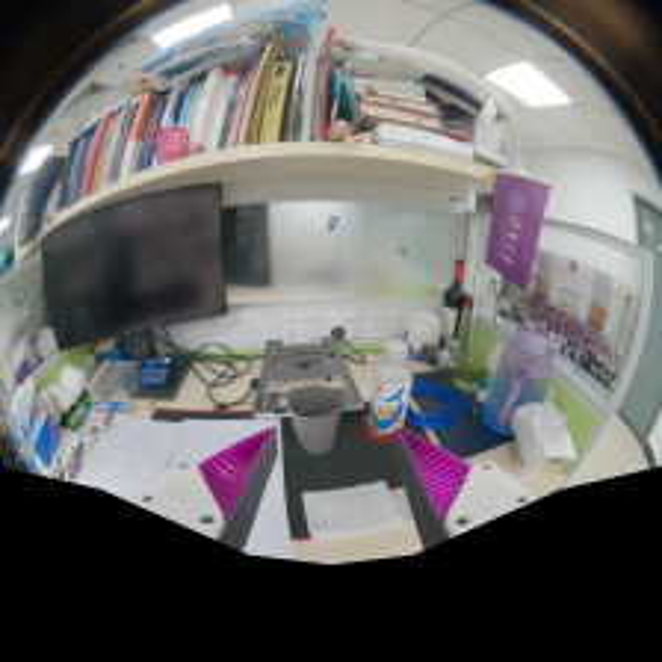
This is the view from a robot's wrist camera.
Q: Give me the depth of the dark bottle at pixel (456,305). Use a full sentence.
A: In this image, the depth of the dark bottle at pixel (456,305) is roughly 0.639 metres.
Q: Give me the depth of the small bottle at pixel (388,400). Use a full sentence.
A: In this image, the depth of the small bottle at pixel (388,400) is roughly 0.398 metres.
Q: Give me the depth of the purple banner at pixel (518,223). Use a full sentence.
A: In this image, the depth of the purple banner at pixel (518,223) is roughly 0.313 metres.
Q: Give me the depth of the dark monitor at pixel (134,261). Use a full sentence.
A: In this image, the depth of the dark monitor at pixel (134,261) is roughly 0.440 metres.
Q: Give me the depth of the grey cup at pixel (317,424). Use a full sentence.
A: In this image, the depth of the grey cup at pixel (317,424) is roughly 0.358 metres.
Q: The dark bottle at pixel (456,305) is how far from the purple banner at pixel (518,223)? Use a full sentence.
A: The estimated distance from the dark bottle at pixel (456,305) to the purple banner at pixel (518,223) is 0.345 metres.
